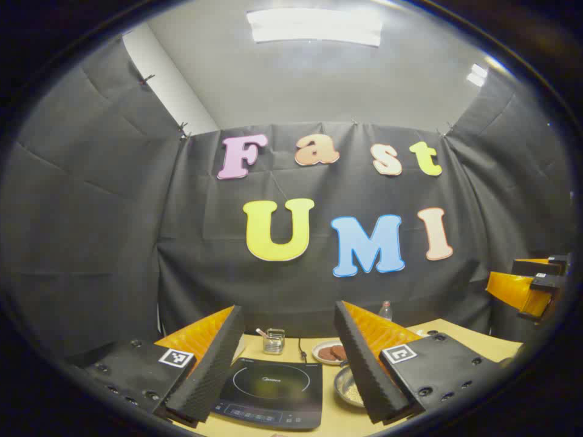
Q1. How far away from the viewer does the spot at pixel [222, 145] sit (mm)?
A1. ~1182 mm.

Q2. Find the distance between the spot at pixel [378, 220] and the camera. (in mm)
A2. ~917 mm.

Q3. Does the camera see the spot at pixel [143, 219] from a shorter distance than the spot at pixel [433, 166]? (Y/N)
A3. Y.

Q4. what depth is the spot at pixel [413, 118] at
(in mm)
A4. ~2021 mm.

